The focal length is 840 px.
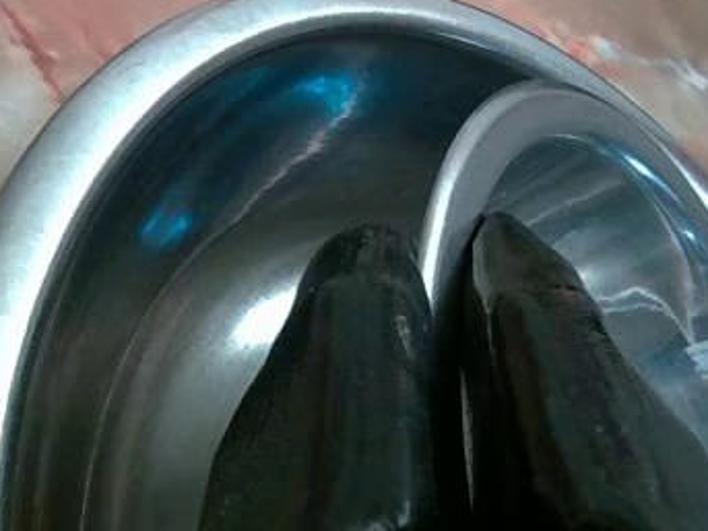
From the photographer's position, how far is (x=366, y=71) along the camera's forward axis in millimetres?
142

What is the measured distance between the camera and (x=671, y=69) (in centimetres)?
31.6

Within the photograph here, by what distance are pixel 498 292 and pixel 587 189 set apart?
81mm

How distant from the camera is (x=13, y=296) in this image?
0.295 ft

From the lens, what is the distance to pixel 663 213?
0.161m

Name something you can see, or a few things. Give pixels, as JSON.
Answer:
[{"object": "outer bowl", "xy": [141, 224]}]

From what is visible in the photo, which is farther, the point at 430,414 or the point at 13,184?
the point at 13,184

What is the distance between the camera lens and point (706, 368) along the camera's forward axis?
167mm

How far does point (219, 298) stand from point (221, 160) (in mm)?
23

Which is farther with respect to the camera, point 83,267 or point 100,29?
point 100,29

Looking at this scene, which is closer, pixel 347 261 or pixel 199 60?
pixel 347 261

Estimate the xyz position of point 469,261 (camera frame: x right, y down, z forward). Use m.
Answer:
(0.013, -0.001, 0.096)

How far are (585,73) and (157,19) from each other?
8.6 cm

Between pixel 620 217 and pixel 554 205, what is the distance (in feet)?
0.056

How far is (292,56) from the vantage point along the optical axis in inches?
5.18

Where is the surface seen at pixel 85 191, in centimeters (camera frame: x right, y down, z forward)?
(-3.2, -0.9, 9.9)

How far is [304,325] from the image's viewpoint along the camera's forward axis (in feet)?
0.235

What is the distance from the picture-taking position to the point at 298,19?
0.421 ft
